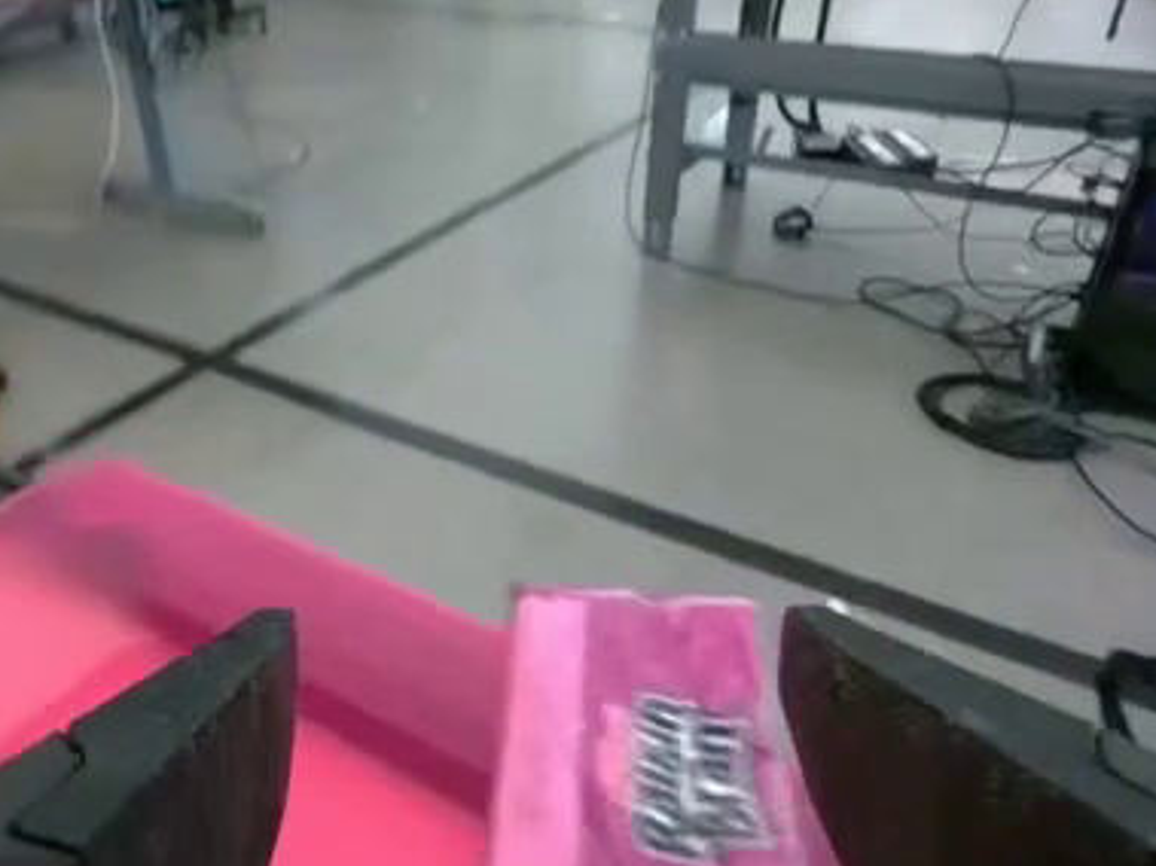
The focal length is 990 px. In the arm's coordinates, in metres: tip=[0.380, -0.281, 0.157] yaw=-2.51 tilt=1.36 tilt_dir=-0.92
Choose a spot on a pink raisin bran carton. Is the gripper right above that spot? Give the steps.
Pink raisin bran carton: pixel (645, 794)
Going straight down, the gripper lands at: (538, 814)
Offset right in the picture ≈ 0.014 m
Offset up in the picture ≈ 0.004 m
Picture right, in the arm's axes = (cos(yaw), sin(yaw)) = (cos(-2.51), sin(-2.51)) = (-0.807, -0.590)
Picture up, in the arm's axes = (-sin(yaw), cos(yaw)) = (0.590, -0.807)
Move = offset right × picture right + offset up × picture up = 0.014 × (-0.807, -0.590) + 0.004 × (0.590, -0.807) = (-0.009, -0.011) m
Target = tip + move = (0.380, -0.281) + (-0.009, -0.011) = (0.371, -0.292) m
Length of the move = √((-0.009)² + (-0.011)²) = 0.014 m
Lined up (within 0.02 m)? 0.014 < 0.02, so yes
